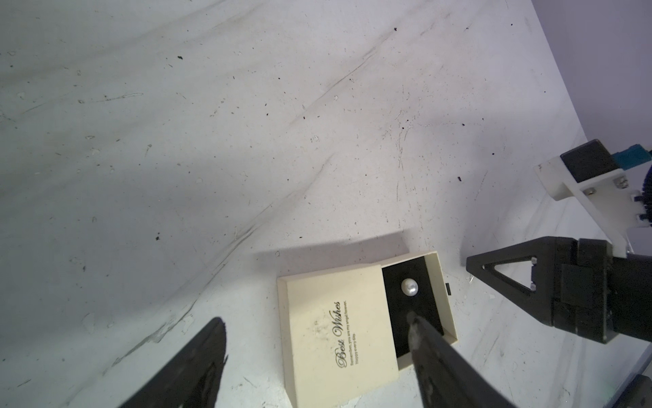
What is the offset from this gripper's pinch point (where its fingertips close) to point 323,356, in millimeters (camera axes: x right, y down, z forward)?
(1, 49, 60)

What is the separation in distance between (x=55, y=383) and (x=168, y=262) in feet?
0.267

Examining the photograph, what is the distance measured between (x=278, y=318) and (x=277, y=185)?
0.104 metres

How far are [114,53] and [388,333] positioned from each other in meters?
0.300

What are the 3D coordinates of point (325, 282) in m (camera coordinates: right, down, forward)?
(0.003, 0.056, 0.167)

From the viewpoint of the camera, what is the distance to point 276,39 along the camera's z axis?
24.0 centimetres

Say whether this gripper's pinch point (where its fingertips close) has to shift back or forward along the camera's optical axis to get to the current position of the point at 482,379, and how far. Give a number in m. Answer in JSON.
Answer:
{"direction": "back", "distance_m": 0.032}

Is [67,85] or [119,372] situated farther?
[67,85]

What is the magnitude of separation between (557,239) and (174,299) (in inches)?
12.48

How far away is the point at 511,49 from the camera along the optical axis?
411 millimetres

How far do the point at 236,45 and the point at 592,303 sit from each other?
1.204 ft

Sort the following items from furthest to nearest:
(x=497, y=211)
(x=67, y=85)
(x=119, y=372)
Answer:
(x=497, y=211) > (x=67, y=85) > (x=119, y=372)

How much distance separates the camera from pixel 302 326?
15.5cm

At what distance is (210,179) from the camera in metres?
0.188

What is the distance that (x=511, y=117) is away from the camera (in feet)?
1.193

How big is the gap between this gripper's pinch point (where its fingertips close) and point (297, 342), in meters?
0.070

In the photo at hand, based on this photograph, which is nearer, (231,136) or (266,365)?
(266,365)

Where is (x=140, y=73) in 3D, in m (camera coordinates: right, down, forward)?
(-0.148, -0.097, 0.187)

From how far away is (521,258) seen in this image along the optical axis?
22.2cm

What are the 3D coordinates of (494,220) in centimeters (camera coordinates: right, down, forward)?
(22.6, 2.4, 29.8)

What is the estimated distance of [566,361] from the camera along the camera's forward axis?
290 mm

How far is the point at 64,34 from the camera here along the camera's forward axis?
6.84 inches

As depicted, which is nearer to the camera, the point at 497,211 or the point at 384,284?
the point at 384,284

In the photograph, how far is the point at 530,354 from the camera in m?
0.270

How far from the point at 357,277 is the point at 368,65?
0.234 meters

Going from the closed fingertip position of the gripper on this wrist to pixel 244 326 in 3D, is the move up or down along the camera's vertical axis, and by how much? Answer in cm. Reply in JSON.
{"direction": "down", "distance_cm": 3.9}

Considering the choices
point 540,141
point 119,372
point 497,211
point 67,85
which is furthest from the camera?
point 540,141
